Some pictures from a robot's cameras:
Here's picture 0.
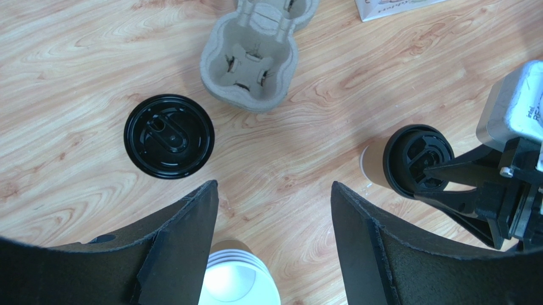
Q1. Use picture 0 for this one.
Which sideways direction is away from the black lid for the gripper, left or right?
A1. Right

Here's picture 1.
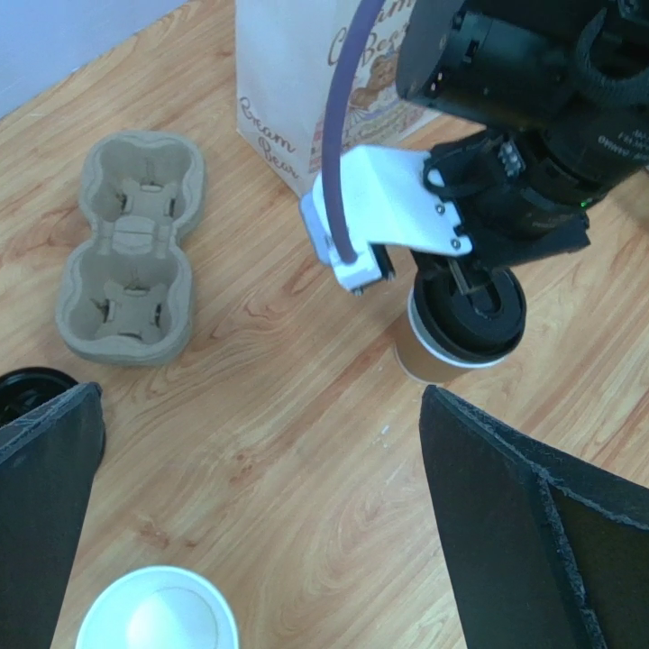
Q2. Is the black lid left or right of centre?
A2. Right

